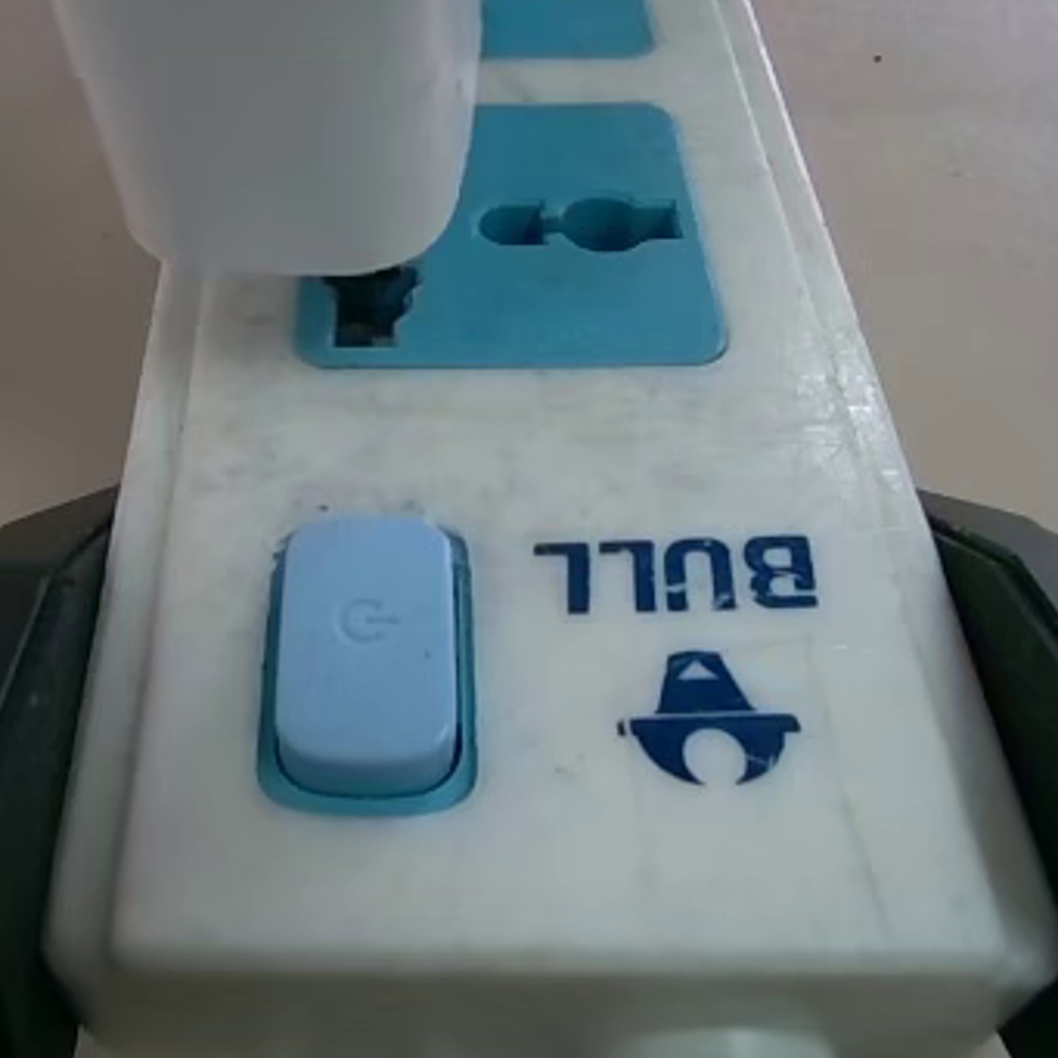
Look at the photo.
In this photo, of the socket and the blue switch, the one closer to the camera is the blue switch.
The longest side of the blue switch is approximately 1.9 cm.
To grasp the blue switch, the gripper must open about 1.3 cm.
